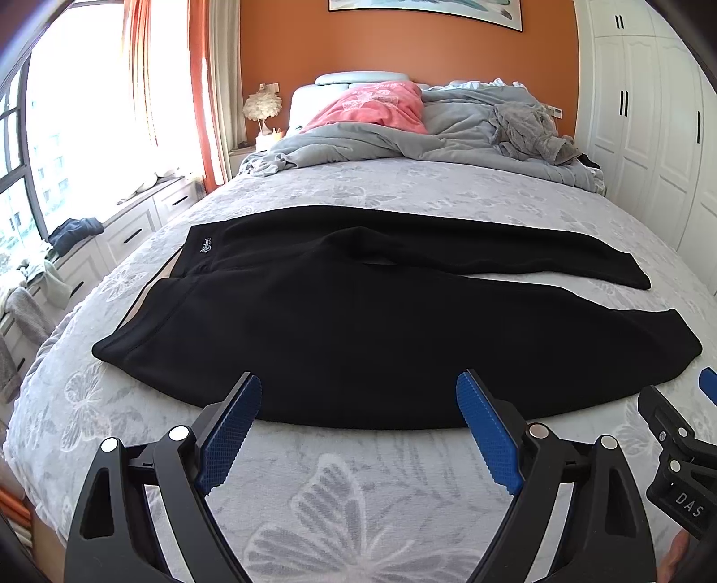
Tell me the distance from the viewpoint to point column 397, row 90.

It's about 108.0 cm away.

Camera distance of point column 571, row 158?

It's 94.0 cm away.

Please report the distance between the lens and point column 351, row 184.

Its depth is about 69.2 cm.

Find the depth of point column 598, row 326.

About 25.0 cm.

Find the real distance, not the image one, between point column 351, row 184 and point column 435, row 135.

About 73.8 cm apart.

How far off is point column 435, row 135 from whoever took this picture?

Somewhere near 111.1 cm.

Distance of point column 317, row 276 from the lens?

I'd estimate 31.2 cm.

